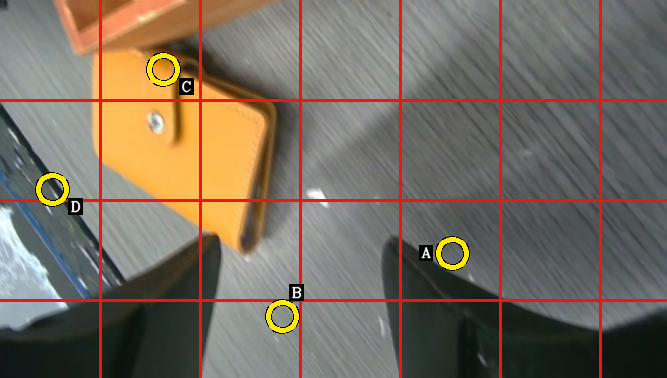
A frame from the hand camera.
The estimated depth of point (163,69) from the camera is 17 cm.
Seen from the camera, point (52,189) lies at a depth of 30 cm.
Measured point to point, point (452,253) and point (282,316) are 10 cm apart.
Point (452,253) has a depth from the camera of 16 cm.
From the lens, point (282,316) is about 22 cm away.
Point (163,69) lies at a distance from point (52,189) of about 20 cm.
